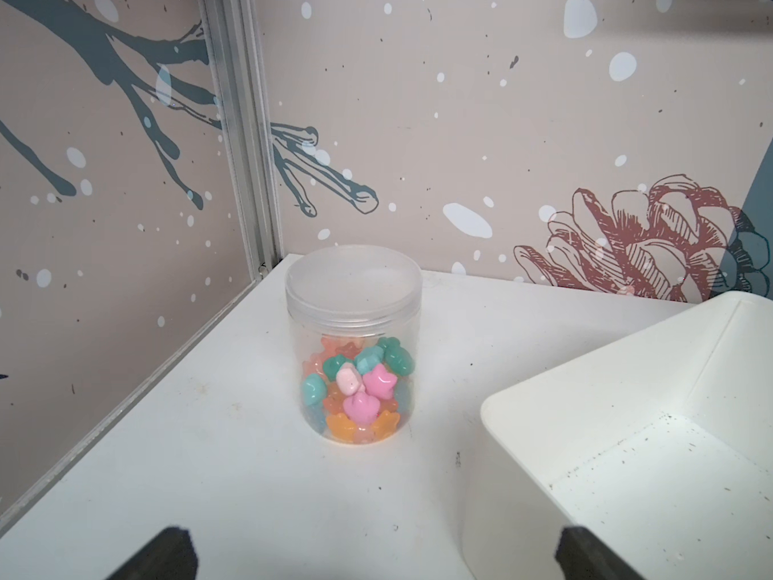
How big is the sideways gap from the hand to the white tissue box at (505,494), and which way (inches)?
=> 2 inches right
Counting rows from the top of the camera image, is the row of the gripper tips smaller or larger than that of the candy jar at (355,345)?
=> larger
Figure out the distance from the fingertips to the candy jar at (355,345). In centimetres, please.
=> approx. 13 centimetres
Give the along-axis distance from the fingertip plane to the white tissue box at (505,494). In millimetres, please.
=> approx. 44 millimetres
